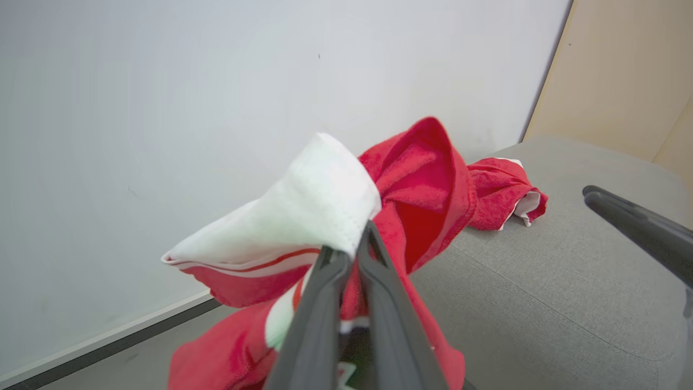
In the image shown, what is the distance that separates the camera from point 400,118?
2.718ft

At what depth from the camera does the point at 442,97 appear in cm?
91.2

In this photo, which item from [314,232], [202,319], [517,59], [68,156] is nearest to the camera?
[314,232]

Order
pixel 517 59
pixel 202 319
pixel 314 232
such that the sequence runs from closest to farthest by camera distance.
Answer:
pixel 314 232
pixel 202 319
pixel 517 59

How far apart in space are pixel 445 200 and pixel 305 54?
0.562 meters

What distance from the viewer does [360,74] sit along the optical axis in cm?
66.7

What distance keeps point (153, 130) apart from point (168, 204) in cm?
14.8

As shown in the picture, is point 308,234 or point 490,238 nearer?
point 308,234

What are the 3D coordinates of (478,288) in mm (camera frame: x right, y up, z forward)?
(219, -135, 436)

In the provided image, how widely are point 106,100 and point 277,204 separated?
1.619 ft

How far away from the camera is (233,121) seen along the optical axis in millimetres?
529

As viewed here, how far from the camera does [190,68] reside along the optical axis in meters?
0.446

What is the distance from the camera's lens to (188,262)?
0.124m

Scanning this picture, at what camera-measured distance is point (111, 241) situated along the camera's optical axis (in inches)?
18.94

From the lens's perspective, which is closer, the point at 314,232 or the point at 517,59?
the point at 314,232

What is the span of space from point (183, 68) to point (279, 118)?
20.1cm

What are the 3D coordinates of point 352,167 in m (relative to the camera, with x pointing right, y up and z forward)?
(0.002, 0.014, 0.096)

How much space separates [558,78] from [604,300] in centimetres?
138.6

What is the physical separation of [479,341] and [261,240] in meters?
0.479

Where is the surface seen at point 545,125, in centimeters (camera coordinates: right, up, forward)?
(106.6, 44.0, 138.1)

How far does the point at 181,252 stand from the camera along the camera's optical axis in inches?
4.82

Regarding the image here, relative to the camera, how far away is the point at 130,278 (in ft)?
1.747

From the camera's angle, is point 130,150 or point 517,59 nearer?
point 130,150
